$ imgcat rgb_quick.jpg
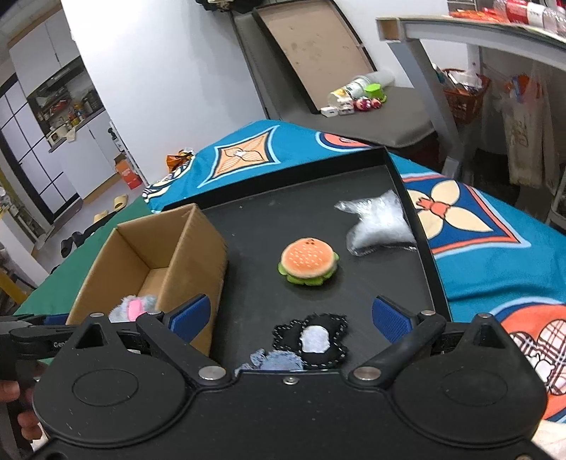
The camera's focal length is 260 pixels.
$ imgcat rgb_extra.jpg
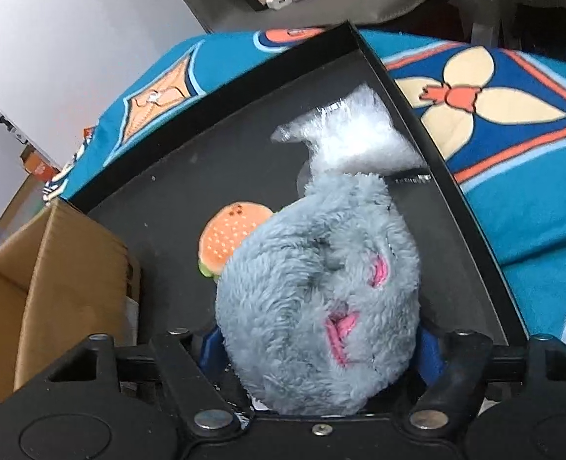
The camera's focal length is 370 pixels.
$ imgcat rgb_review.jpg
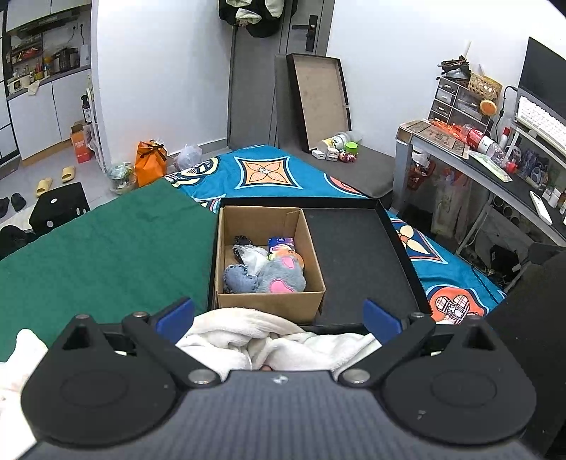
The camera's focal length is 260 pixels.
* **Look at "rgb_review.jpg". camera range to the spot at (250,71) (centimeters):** 140.3
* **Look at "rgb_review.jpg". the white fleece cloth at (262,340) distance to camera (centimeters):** 30.7
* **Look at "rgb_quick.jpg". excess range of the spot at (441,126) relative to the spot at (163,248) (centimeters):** 13.2
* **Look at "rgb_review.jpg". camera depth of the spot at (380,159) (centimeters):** 100.9
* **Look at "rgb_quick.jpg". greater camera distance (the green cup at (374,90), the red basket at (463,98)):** green cup
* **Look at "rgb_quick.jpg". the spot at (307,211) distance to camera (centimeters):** 35.2
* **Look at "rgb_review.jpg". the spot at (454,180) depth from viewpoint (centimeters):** 75.4
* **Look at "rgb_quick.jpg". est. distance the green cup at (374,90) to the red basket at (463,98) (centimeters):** 29.1
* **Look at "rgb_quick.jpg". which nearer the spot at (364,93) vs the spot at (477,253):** spot at (477,253)
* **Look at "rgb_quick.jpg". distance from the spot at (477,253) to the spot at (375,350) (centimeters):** 15.0
